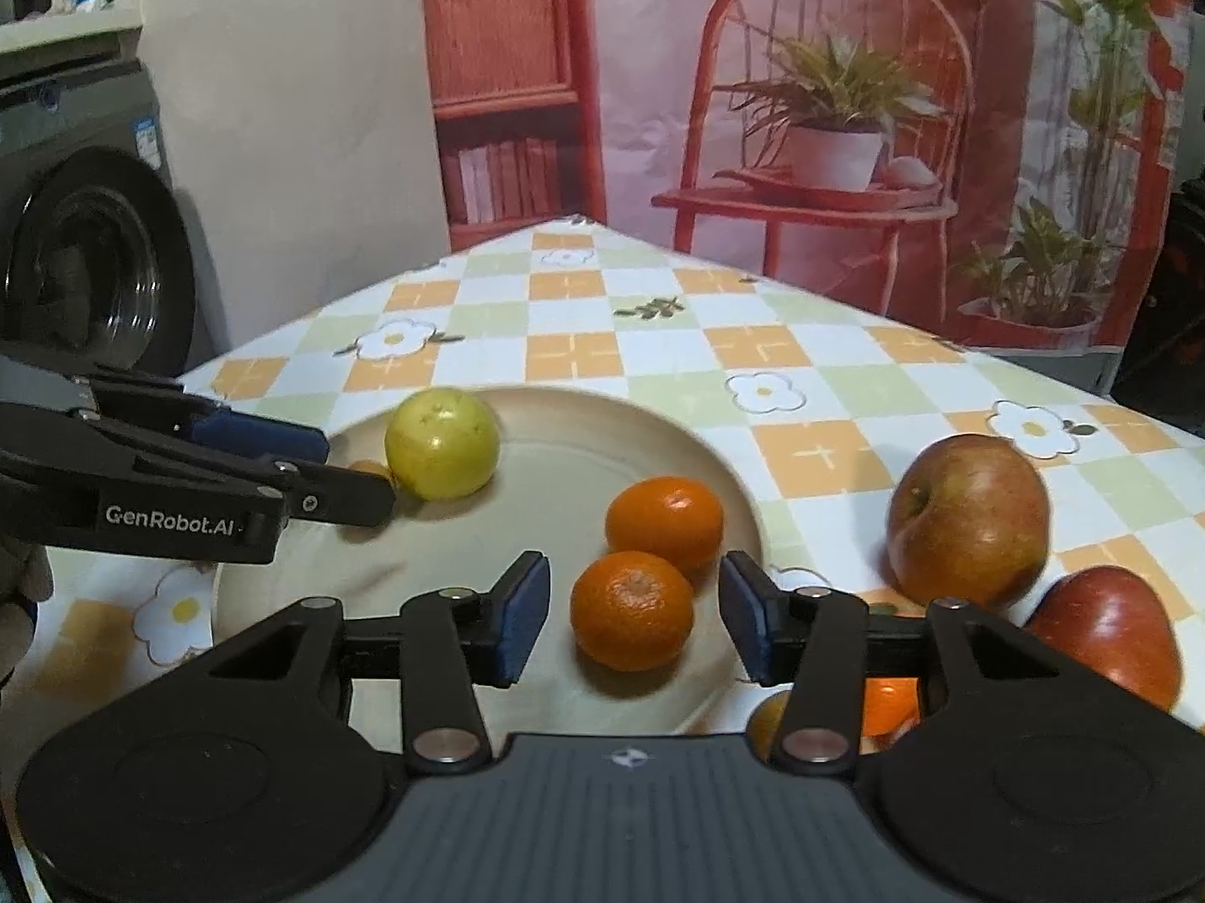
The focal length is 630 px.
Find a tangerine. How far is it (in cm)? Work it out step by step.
Location: (631, 609)
Opposite edges: (570, 611), (693, 611)
Size in the image = 693 - 570 = 123 px
Real size ≈ 3.7 cm
Distance from the camera = focal length × real size / size in the image = 630 × 3.7 / 123 = 19.0 cm
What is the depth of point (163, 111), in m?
0.880
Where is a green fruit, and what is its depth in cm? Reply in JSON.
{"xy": [439, 434], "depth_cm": 23.6}
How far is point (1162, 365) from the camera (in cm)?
92.8
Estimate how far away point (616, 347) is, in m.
0.376
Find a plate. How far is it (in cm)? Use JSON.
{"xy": [575, 449], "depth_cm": 27.5}
